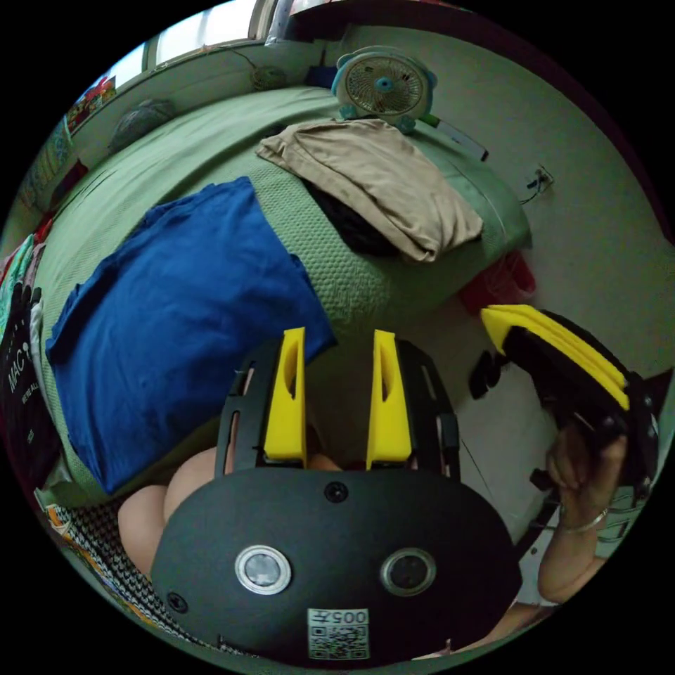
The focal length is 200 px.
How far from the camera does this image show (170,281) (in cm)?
18.0

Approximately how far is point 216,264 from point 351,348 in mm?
199

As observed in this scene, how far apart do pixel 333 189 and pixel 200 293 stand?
21.3 cm

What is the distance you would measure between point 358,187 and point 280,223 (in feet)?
0.37

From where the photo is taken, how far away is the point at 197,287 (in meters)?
0.18

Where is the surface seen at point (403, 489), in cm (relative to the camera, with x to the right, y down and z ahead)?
(1.9, 4.3, 4.6)

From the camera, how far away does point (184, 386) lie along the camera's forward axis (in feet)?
0.56

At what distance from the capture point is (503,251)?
38.2 centimetres

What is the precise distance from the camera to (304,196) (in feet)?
0.80

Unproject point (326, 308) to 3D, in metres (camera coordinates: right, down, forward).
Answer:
(-0.014, -0.039, 0.225)

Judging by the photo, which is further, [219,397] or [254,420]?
[219,397]

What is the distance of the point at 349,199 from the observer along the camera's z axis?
0.21 metres

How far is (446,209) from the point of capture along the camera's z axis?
258 millimetres

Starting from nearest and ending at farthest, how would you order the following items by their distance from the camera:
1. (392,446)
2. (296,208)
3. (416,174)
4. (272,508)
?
1. (272,508)
2. (392,446)
3. (296,208)
4. (416,174)

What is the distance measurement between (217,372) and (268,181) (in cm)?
29.6

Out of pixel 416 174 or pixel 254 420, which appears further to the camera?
pixel 416 174

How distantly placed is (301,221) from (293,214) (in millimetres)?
20

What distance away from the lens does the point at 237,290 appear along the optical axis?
0.628 feet

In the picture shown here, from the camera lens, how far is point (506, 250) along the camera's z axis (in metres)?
0.39

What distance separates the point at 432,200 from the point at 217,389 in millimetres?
408

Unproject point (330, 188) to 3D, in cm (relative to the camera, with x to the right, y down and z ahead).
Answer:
(-1.2, -20.8, 22.0)

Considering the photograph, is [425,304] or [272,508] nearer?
[272,508]

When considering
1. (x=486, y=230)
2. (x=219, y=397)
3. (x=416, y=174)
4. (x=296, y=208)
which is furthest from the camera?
(x=486, y=230)
